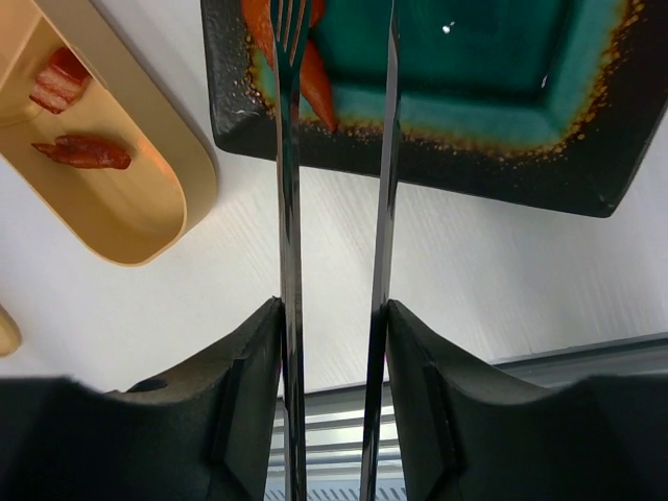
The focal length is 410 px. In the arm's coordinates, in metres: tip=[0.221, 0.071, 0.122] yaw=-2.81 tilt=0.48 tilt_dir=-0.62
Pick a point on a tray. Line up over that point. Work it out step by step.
Tray: at (130, 213)
Going straight down, the gripper lands at: (388, 204)
Offset right in the image ≈ -0.184 m
Offset up in the image ≈ -0.022 m
Image right, in the arm's axes = (cos(yaw), sin(yaw)) = (cos(-2.81), sin(-2.81)) = (-0.946, -0.326)
Image up, in the arm's axes = (-sin(yaw), cos(yaw)) = (0.326, -0.946)
Move = offset right × image right + offset up × image up = -0.184 × (-0.946, -0.326) + (-0.022) × (0.326, -0.946) = (0.167, 0.081) m
Target = tip + move = (0.221, 0.071) + (0.167, 0.081) = (0.388, 0.152) m
Length of the move = √(0.167² + 0.081²) = 0.186 m
Lined up before moving (within 0.02 m)? 0.186 ≥ 0.02, so no
